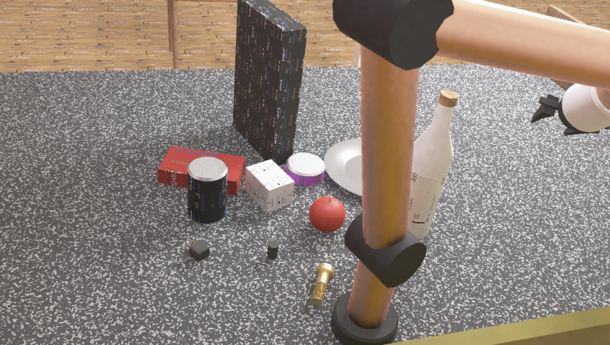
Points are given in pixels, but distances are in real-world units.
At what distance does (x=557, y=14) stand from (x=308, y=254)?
1247 mm

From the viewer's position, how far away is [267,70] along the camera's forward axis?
3.671ft

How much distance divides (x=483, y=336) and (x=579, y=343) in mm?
123

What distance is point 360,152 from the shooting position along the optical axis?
1.291m

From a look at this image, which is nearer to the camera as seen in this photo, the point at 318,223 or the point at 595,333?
the point at 595,333

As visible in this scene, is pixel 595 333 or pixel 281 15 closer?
pixel 595 333

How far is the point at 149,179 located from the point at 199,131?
210 millimetres

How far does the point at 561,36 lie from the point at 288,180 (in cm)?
62.7

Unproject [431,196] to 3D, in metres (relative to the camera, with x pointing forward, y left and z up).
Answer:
(1.012, -0.233, -0.044)

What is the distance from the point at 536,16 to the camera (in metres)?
0.553

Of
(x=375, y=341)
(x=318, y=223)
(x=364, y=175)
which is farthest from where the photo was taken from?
(x=318, y=223)

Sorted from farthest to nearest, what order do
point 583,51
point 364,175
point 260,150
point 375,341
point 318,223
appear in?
point 260,150 > point 318,223 > point 375,341 > point 364,175 > point 583,51

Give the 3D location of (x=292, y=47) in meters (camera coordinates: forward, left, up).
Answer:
(1.059, 0.024, 0.242)

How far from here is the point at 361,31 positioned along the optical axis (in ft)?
1.705

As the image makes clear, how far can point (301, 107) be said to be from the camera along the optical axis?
4.742 ft

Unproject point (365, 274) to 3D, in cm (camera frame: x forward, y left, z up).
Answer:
(78.8, -8.6, -14.7)

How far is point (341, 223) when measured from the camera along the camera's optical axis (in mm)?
1038

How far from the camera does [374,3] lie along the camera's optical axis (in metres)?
0.497

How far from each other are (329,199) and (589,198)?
0.642 metres

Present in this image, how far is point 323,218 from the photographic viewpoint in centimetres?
102.2

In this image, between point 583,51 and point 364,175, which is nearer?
point 583,51

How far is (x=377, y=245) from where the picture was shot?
0.737 metres

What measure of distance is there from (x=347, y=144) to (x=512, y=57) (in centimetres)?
75.7
